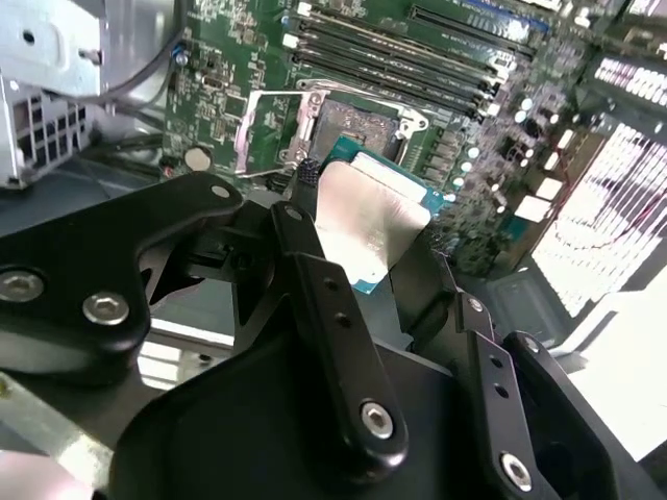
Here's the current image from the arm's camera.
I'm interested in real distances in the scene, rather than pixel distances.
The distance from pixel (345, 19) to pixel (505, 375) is 10.3 inches.
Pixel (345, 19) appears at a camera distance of 10.8 inches.
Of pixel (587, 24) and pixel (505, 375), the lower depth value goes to pixel (505, 375).
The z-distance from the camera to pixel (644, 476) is 3.2 inches.
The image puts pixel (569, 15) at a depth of 8.6 inches.
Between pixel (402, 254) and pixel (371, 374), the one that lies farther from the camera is pixel (402, 254).
